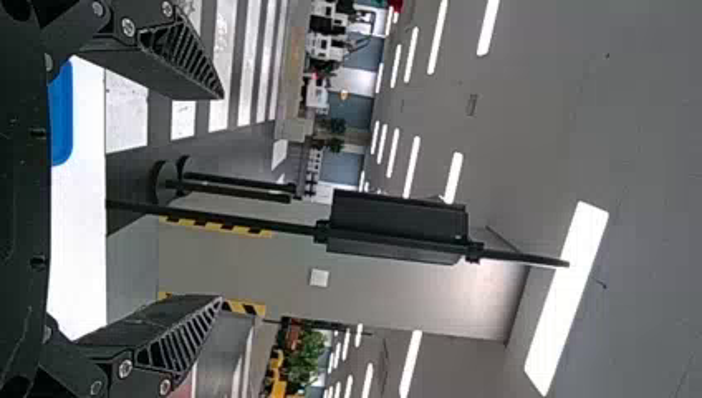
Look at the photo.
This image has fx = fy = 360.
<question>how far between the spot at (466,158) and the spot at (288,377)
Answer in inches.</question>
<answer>266 inches</answer>
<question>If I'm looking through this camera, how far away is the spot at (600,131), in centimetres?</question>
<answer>214 centimetres</answer>
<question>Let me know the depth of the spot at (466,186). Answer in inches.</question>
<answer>164 inches</answer>
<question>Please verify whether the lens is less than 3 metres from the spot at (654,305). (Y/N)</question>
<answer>Y</answer>
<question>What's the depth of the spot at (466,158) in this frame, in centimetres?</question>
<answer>430 centimetres</answer>
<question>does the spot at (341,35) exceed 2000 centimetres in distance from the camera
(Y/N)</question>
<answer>N</answer>
